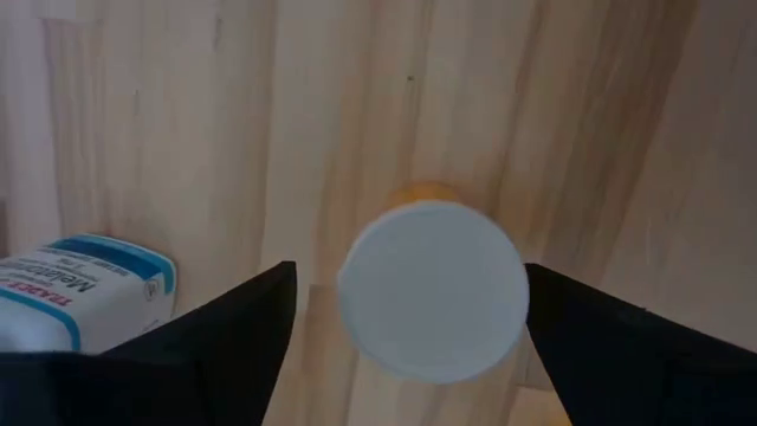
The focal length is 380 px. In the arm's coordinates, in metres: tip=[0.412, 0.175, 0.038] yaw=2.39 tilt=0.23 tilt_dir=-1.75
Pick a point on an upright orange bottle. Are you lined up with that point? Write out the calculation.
Upright orange bottle: at (434, 288)
Spot straight below the gripper: (416, 283)
Gap right in the image ~ 0.004 m
Gap up in the image ~ 0.006 m
Image right, in the arm's axes = (cos(yaw), sin(yaw)) = (cos(2.39), sin(2.39)) = (-0.731, 0.683)
Image up, in the arm's axes = (-sin(yaw), cos(yaw)) = (-0.683, -0.731)
Move = gap right * image right + gap up * image up = 0.004 * (-0.731, 0.683) + 0.006 * (-0.683, -0.731) = (-0.007, -0.002) m
Goal = tip + move = (0.412, 0.175) + (-0.007, -0.002) = (0.405, 0.173) m
Distance to move = sqrt((-0.007)**2 + (-0.002)**2) = 0.007 m
Lined up (within 0.02 m)? 0.007 < 0.02, so yes
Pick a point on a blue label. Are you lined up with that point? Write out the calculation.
Blue label: at (83, 290)
Spot straight below the gripper: (416, 283)
Gap right in the image ~ -0.113 m
Gap up in the image ~ -0.008 m
Image right, in the arm's axes = (cos(yaw), sin(yaw)) = (cos(2.39), sin(2.39)) = (-0.731, 0.683)
Image up, in the arm's axes = (-sin(yaw), cos(yaw)) = (-0.683, -0.731)
Move = gap right * image right + gap up * image up = -0.113 * (-0.731, 0.683) + (-0.008) * (-0.683, -0.731) = (0.088, -0.071) m
Goal = tip + move = (0.412, 0.175) + (0.088, -0.071) = (0.500, 0.104) m
Distance to move = sqrt(0.088**2 + (-0.071)**2) = 0.113 m
Lined up (within 0.02 m)? 0.113 >= 0.02, so no
